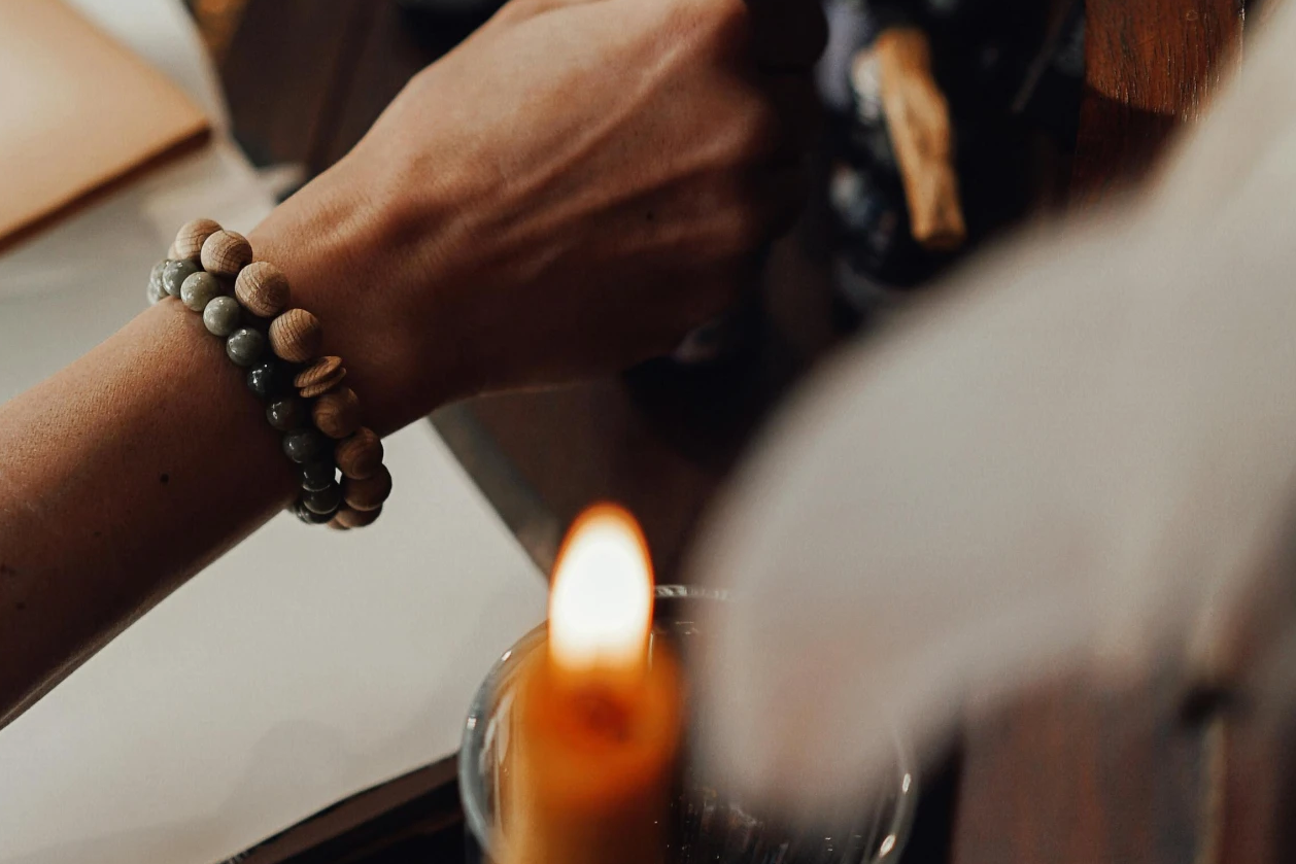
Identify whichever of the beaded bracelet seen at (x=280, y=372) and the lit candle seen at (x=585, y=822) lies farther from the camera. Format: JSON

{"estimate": "beaded bracelet"}

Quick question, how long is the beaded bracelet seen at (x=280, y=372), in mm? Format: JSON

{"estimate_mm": 67}

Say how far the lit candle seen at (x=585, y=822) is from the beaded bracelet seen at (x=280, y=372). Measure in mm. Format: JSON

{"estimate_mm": 208}

